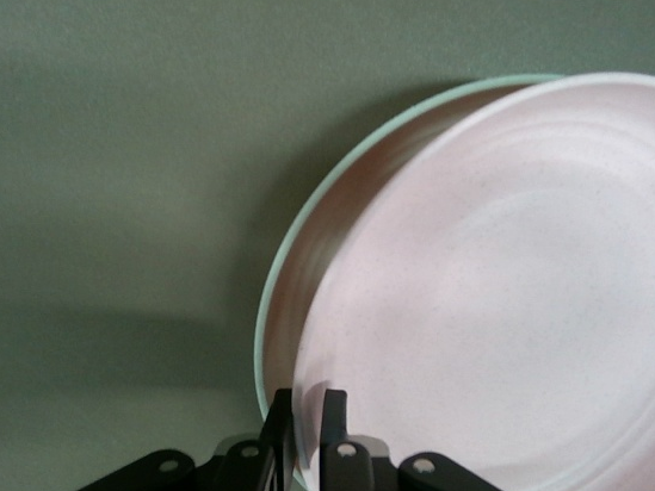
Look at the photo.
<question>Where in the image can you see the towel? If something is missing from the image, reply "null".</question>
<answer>null</answer>
